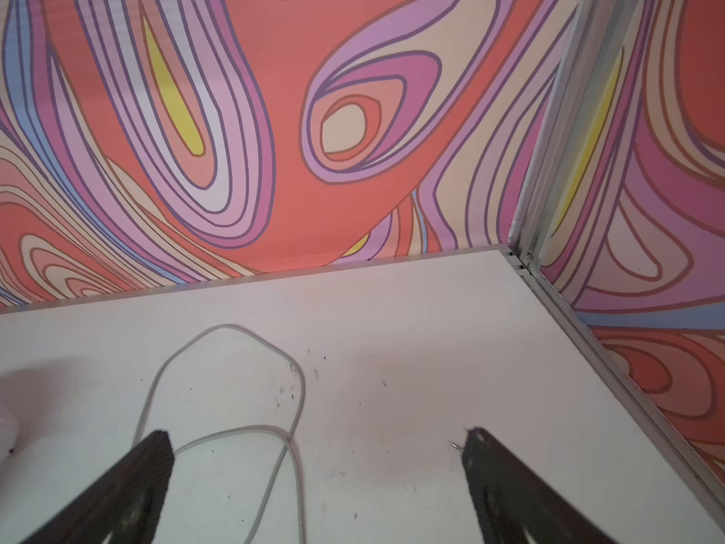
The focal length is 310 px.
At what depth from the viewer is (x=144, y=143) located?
1.167 ft

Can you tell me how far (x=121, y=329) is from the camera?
0.39 meters

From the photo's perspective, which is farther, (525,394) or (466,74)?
(466,74)

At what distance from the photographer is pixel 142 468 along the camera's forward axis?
7.2cm

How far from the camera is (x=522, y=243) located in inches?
19.78

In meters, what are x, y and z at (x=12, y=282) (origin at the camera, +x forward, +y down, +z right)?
(0.429, 0.017, -0.590)

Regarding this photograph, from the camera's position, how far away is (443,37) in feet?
1.14

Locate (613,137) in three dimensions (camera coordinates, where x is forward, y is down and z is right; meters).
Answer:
(0.365, -0.133, 0.259)

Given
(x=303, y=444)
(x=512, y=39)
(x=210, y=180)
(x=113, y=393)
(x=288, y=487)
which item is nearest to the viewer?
(x=288, y=487)

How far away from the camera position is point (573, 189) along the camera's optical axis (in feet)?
1.41

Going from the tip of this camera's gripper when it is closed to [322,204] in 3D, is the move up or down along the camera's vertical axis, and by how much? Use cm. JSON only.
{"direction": "up", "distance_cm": 14.2}

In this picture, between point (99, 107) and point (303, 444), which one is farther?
point (99, 107)

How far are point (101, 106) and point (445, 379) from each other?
49.4 centimetres

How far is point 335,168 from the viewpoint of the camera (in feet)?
1.35

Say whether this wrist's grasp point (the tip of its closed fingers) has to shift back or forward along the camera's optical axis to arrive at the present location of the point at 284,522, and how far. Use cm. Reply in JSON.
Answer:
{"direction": "forward", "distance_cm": 14.4}

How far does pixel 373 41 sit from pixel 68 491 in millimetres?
521

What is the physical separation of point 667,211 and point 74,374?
2.164 ft

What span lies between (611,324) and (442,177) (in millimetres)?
255

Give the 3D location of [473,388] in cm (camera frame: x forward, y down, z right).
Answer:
(32.2, 10.8, 10.6)

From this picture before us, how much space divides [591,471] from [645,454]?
48mm

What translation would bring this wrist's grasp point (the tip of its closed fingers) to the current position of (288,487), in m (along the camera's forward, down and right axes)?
(0.162, 0.123, -0.049)

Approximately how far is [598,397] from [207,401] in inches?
15.03

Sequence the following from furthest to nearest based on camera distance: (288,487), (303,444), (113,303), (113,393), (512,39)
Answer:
1. (113,303)
2. (512,39)
3. (113,393)
4. (303,444)
5. (288,487)

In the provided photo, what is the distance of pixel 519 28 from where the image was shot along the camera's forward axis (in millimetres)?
355

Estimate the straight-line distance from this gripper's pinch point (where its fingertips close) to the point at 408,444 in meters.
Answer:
0.22

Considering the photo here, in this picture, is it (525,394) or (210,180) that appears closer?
(525,394)

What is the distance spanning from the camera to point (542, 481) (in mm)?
76
